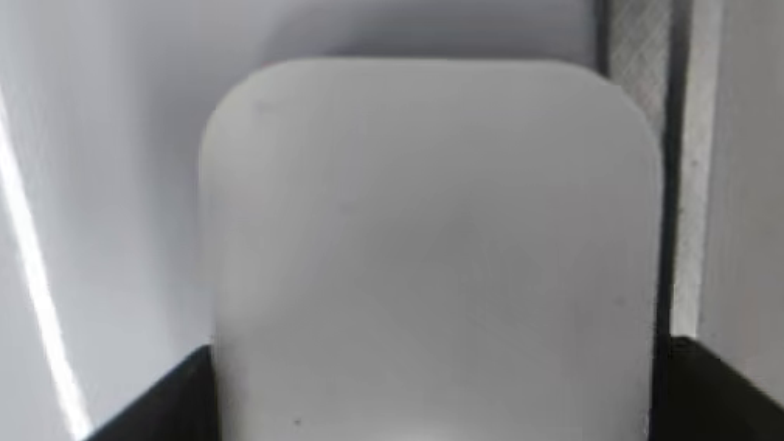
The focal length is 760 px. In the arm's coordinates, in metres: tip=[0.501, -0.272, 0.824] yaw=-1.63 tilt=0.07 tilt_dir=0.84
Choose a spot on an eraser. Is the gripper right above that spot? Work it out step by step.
Eraser: at (432, 275)
Going straight down, the gripper lands at: (443, 390)
Offset right in the image ≈ -0.001 m
Offset up in the image ≈ 0.026 m
Image right, in the arm's axes = (cos(yaw), sin(yaw)) = (cos(-1.63), sin(-1.63)) = (-0.059, -0.998)
Image up, in the arm's axes = (-sin(yaw), cos(yaw)) = (0.998, -0.059)
Move = offset right × image right + offset up × image up = -0.001 × (-0.059, -0.998) + 0.026 × (0.998, -0.059) = (0.026, -0.001) m
New position = tip + move = (0.501, -0.272) + (0.026, -0.001) = (0.527, -0.273) m
Length of the move = √(0.026² + (-0.001)²) = 0.026 m
Lined up (within 0.02 m)? 0.026 ≥ 0.02, so no
